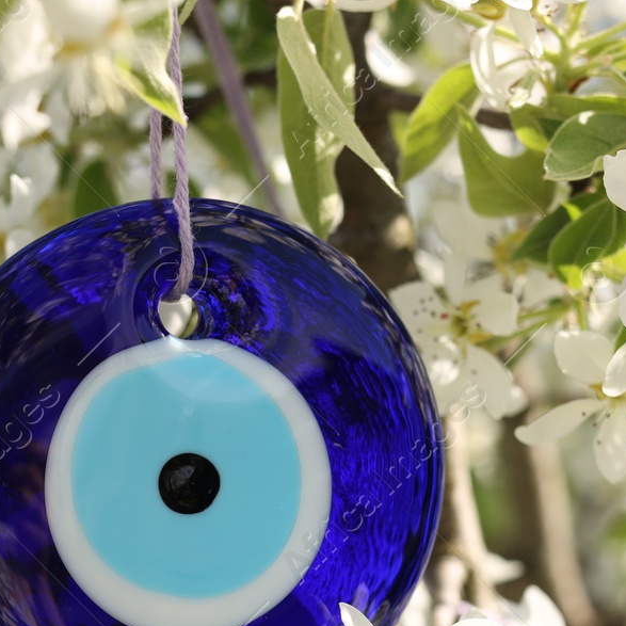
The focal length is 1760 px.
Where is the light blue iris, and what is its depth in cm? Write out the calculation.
Location: (176, 429)
Edge pixels: (154, 365), (220, 593)
Apparent size = √((220 − 154)² + (593 − 365)²) = 237 px
Physical size ≈ 3.3 cm
Distance from the camera = focal length × physical size ÷ apparent size = 1760 × 3.3 ÷ 237 = 24.5 cm
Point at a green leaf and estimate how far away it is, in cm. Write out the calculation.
Location: (313, 132)
Edge pixels: (314, 231), (317, 13)
Apparent size = √((317 − 314)² + (231 − 13)²) = 218 px
Physical size ≈ 3.6 cm
Distance from the camera = focal length × physical size ÷ apparent size = 1760 × 3.6 ÷ 218 = 29.1 cm
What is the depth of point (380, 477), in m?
0.258
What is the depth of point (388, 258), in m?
0.346
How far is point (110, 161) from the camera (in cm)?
36.2
